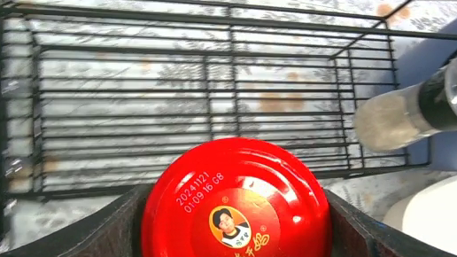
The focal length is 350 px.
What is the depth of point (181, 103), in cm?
48.6
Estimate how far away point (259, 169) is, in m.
0.117
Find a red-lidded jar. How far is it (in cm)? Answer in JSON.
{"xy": [236, 240], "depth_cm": 11.4}
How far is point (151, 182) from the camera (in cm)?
45.8
